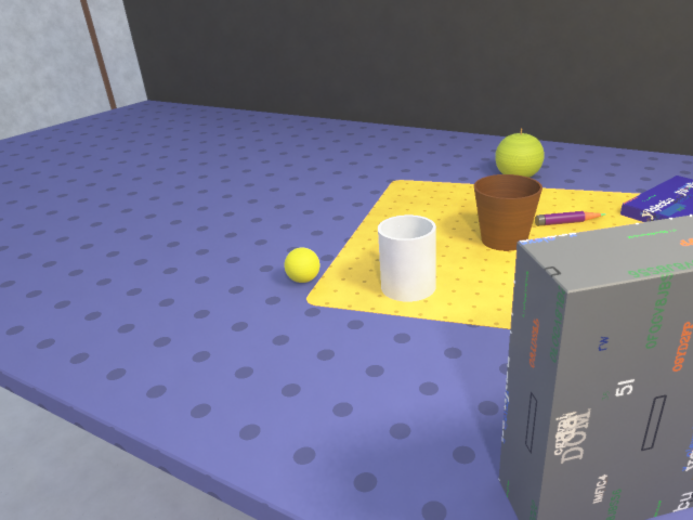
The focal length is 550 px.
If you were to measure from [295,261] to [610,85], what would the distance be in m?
0.739

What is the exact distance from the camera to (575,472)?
12.70 inches

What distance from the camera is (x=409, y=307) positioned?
0.612m

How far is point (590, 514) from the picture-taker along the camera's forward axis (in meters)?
0.345

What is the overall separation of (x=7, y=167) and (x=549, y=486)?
123.9 cm

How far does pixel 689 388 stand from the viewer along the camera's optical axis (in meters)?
0.305

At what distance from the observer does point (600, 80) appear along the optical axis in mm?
1009

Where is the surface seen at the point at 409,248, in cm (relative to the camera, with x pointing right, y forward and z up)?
(6.9, 58.9, 1.2)

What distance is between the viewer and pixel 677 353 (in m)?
0.290

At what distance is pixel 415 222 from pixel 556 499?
14.44 inches

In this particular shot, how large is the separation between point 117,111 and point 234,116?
1.251ft

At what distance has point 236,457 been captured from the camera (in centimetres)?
44.8

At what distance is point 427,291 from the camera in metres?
0.623

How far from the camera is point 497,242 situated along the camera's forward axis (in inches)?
27.67

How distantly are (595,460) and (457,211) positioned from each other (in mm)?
544

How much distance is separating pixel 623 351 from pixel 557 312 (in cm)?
4.8

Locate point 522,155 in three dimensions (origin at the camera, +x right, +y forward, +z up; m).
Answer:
(0.289, 0.879, 0.172)

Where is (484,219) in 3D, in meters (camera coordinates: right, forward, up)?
(0.179, 0.698, 0.053)
